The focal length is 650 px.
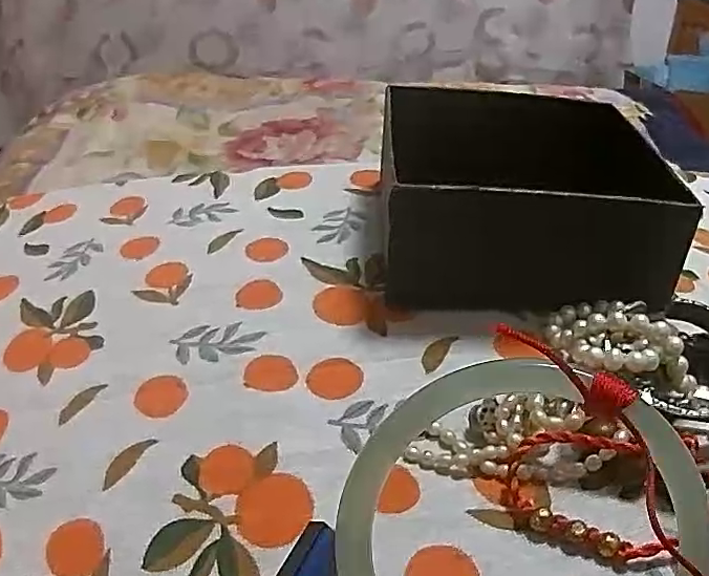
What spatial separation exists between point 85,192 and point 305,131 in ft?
2.839

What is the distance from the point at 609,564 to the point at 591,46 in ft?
7.311

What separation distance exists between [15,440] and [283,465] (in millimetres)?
105

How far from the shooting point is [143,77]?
52.78 inches

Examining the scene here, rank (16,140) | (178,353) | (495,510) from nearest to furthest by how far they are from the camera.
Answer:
1. (495,510)
2. (178,353)
3. (16,140)

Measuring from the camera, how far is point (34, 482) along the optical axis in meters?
0.196

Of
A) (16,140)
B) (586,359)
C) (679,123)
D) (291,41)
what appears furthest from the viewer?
(291,41)

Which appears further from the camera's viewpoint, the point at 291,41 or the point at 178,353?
the point at 291,41

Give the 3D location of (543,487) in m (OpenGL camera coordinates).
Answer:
(0.059, -0.064, -0.192)

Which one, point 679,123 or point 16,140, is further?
point 679,123

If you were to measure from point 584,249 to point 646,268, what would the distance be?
0.031 metres

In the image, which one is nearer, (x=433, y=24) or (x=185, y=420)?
(x=185, y=420)

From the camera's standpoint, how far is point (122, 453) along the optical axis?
0.207m

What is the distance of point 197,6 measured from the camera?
6.257ft

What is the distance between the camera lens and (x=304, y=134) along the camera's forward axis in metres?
1.183

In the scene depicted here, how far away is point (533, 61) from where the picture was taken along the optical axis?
82.60 inches

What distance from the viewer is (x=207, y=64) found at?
201.8 cm

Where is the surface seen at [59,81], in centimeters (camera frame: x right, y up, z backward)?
(-103.9, 70.4, -196.5)

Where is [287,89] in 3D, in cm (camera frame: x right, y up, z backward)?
(-16.2, 43.3, -137.9)

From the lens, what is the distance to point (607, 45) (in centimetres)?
205.4

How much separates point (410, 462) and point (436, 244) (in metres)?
0.088

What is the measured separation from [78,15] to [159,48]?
0.321m

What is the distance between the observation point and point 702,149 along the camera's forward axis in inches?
46.49
